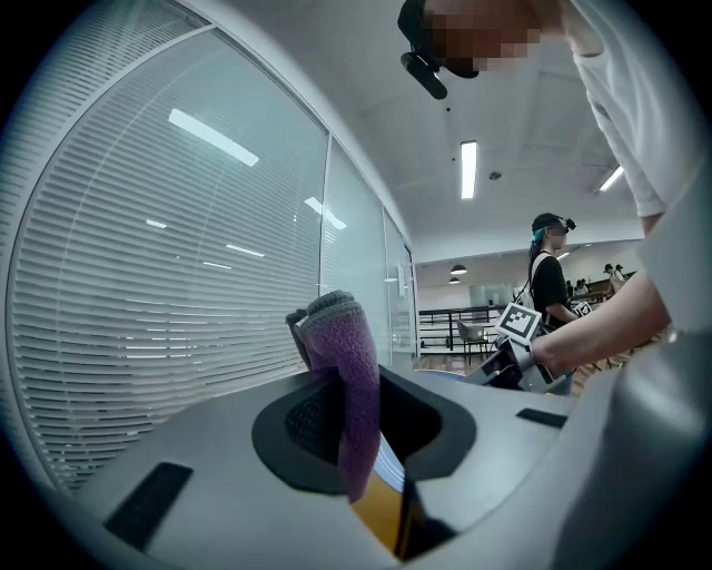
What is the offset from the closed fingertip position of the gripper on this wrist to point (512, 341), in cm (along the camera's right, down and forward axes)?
(24.5, 4.5, 10.3)

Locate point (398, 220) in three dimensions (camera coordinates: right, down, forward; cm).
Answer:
(69.9, -109.1, 285.4)

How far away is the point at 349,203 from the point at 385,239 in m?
0.888

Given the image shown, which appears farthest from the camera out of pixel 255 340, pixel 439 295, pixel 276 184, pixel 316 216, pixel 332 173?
pixel 439 295

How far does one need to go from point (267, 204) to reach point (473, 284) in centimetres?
574.1

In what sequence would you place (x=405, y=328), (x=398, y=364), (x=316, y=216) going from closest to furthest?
(x=316, y=216)
(x=398, y=364)
(x=405, y=328)

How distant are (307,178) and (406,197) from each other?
3.001m

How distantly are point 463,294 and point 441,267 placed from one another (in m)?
1.195

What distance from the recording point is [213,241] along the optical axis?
42.4 cm

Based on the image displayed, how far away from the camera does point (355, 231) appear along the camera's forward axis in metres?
1.301

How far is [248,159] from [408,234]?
3537 mm

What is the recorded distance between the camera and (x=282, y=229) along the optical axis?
683 millimetres

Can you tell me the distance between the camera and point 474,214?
3.364 m

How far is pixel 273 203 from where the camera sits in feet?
2.102

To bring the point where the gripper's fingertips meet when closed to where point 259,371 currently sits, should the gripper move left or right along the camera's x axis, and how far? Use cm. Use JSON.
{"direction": "left", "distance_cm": 37.1}

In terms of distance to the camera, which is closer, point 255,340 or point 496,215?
point 255,340

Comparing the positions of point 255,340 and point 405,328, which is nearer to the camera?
point 255,340

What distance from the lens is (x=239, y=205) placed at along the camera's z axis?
506 mm

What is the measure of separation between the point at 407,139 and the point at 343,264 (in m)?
2.533

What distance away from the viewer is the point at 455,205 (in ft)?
11.207

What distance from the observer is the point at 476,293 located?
15.444 feet

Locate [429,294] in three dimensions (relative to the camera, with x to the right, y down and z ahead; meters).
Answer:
(2.284, 0.398, 5.208)

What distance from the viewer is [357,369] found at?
0.082m

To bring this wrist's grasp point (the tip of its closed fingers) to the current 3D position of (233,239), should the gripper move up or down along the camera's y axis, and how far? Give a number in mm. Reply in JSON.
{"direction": "up", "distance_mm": 198}

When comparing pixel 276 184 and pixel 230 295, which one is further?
pixel 276 184

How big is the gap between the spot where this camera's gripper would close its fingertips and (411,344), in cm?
311.6

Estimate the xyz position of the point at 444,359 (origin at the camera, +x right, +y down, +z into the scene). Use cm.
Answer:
(176.6, 160.2, 310.8)
